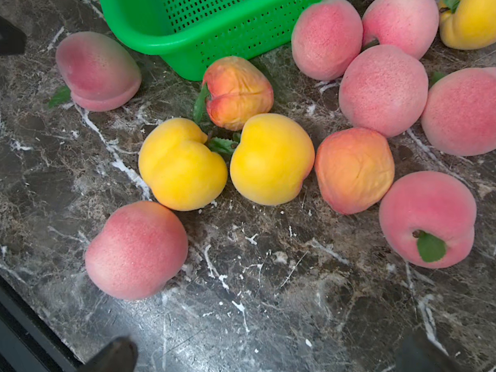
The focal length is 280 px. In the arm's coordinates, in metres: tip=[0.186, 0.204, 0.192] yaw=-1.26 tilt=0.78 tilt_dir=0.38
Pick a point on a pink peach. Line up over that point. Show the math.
Pink peach: pixel (474, 115)
Where the gripper would land: (283, 310)
Gap right in the picture: about 0.168 m
Gap up in the picture: about 0.153 m
Picture right, in the arm's axes = (cos(yaw), sin(yaw)) = (cos(-1.26), sin(-1.26)) = (0.306, -0.952)
Picture up, in the arm's axes = (-sin(yaw), cos(yaw)) = (0.952, 0.306)
Move = gap right * picture right + gap up * picture up = 0.168 * (0.306, -0.952) + 0.153 * (0.952, 0.306) = (0.197, -0.113) m
Target = tip + move = (0.186, 0.204) + (0.197, -0.113) = (0.383, 0.091) m
Length of the move = sqrt(0.197^2 + (-0.113)^2) = 0.227 m
Already lined up (within 0.02 m)? 0.227 >= 0.02, so no
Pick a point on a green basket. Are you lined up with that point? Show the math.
Green basket: pixel (195, 6)
Where the gripper would land: (283, 310)
Gap right in the picture: about -0.117 m
Gap up in the picture: about 0.358 m
Picture right, in the arm's axes = (cos(yaw), sin(yaw)) = (cos(-1.26), sin(-1.26)) = (0.306, -0.952)
Picture up, in the arm's axes = (-sin(yaw), cos(yaw)) = (0.952, 0.306)
Move = gap right * picture right + gap up * picture up = -0.117 * (0.306, -0.952) + 0.358 * (0.952, 0.306) = (0.305, 0.221) m
Target = tip + move = (0.186, 0.204) + (0.305, 0.221) = (0.491, 0.425) m
Length of the move = sqrt(0.305^2 + 0.221^2) = 0.377 m
Lined up (within 0.02 m)? 0.377 >= 0.02, so no
